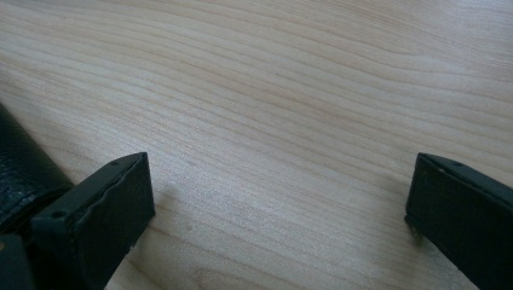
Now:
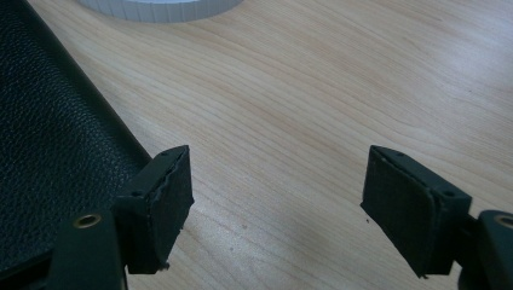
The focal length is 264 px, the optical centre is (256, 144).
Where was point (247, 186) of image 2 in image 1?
[190, 173]
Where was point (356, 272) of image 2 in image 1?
[349, 266]
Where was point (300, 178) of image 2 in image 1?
[262, 149]
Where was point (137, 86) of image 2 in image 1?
[45, 70]
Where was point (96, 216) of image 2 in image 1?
on the gripper
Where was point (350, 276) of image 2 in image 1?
[340, 273]
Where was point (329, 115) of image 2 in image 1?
[296, 60]
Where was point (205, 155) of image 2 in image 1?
[133, 141]
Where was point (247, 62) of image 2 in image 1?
[185, 14]
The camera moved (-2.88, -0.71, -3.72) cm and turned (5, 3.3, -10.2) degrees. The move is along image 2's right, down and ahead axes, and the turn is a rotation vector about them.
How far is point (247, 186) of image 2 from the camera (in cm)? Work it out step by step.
Match in image 1: (190, 173)
Lens distortion: small
With the camera's turn undone = (190, 173) rotated by (-5, -3.3, 10.2) degrees = (166, 183)
Disparity in x = 166 - 247 = -81 px
Pixels from centre = 166 - 256 = -90 px
Depth = (focal length * move right - pixels from centre * move ahead) / disparity = (264 * (-2.88) - (-90) * (-3.72)) / (-81) = (-760.32 - 334.8) / (-81) = -1095.12 / (-81) = 13.5 cm
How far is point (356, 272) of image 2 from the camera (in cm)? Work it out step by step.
Match in image 1: (349, 266)
Lens distortion: small
With the camera's turn undone = (349, 266) rotated by (-5, -3.3, 10.2) degrees = (311, 307)
Disparity in x = 311 - 356 = -45 px
Pixels from centre = 311 - 256 = 55 px
Depth = (focal length * move right - pixels from centre * move ahead) / disparity = (264 * (-2.88) - 55 * (-3.72)) / (-45) = (-760.32 - (-204.6)) / (-45) = -555.72 / (-45) = 12.3 cm
